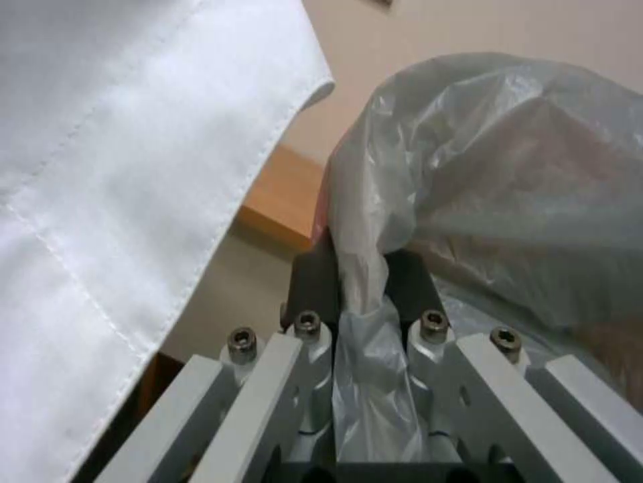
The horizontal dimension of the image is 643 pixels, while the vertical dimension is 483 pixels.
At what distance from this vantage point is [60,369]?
54 millimetres

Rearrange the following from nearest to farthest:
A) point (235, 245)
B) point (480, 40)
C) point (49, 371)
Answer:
point (49, 371) → point (235, 245) → point (480, 40)

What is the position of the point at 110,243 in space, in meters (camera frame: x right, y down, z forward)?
(-0.037, 0.000, 0.057)

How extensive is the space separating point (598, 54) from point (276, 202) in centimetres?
62.5

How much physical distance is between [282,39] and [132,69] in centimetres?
2.9

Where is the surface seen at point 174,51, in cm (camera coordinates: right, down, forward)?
(-2.8, -2.7, 6.3)

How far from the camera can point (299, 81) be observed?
0.206 feet

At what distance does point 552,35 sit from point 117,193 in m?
0.73

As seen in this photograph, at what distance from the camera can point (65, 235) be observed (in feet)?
0.19

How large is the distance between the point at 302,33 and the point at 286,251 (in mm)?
248

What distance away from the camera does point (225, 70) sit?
62mm

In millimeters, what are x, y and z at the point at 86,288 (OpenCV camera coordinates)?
(-40, 6, 56)

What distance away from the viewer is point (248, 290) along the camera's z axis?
323mm

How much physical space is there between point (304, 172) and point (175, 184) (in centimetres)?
48.0

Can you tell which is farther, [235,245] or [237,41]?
[235,245]

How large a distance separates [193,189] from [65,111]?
0.03 m

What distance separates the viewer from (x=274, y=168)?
468mm

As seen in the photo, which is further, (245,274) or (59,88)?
(245,274)

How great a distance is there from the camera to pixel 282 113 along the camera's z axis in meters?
0.06

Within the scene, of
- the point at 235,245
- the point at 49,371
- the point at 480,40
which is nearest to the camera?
the point at 49,371

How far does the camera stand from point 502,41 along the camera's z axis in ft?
1.89

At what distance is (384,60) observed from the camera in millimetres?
586

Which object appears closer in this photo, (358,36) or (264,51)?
(264,51)
